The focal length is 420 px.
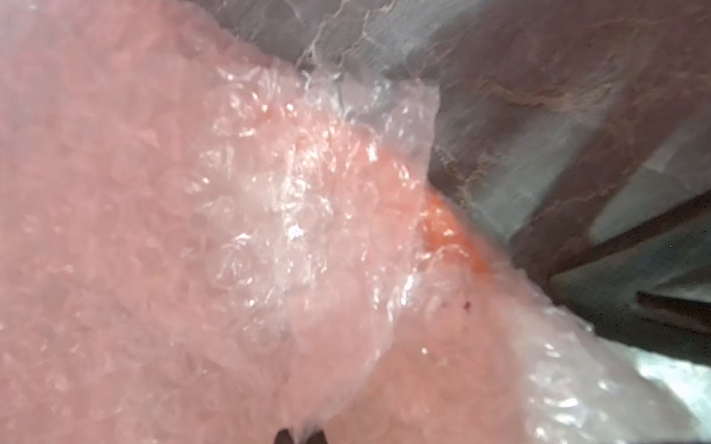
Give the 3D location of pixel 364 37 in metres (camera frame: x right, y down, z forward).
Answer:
(0.002, -0.048, 0.117)

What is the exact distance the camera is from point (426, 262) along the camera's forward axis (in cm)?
10.0

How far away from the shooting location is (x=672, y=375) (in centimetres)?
11.4

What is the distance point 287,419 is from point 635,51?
0.12m

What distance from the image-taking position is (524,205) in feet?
0.38

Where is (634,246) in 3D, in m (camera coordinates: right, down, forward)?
(0.054, 0.004, 0.092)

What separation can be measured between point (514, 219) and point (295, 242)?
2.25 inches

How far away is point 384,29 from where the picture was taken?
0.12m

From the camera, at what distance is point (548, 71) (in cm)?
11.4

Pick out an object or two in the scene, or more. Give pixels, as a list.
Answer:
- orange dinner plate [446, 231]

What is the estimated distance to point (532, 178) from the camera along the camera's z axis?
0.377 ft

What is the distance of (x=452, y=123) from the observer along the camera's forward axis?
0.380 feet

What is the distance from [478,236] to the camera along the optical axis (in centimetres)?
11.4

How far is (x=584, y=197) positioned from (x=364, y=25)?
2.77 inches
